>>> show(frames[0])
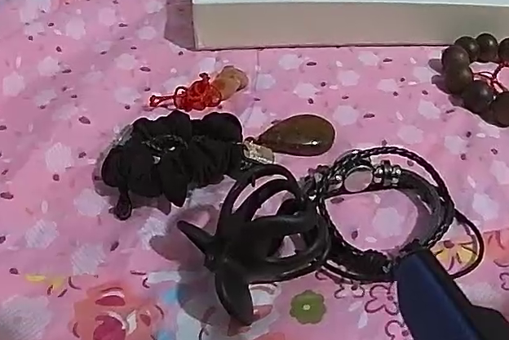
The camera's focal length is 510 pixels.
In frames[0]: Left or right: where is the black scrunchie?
Left.

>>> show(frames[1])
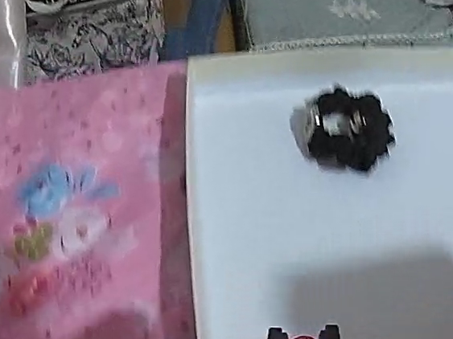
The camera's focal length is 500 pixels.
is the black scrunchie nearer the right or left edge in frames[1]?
Right.

